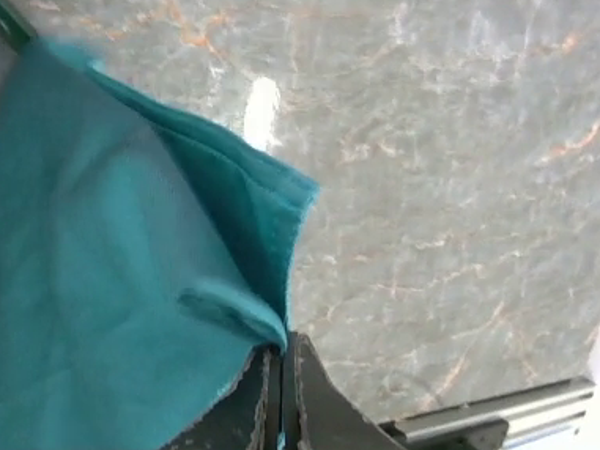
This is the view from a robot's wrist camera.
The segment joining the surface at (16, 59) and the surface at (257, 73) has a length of 0.14 m.
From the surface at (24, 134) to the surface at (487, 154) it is 0.38 m.
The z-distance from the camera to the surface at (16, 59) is 0.30 m.
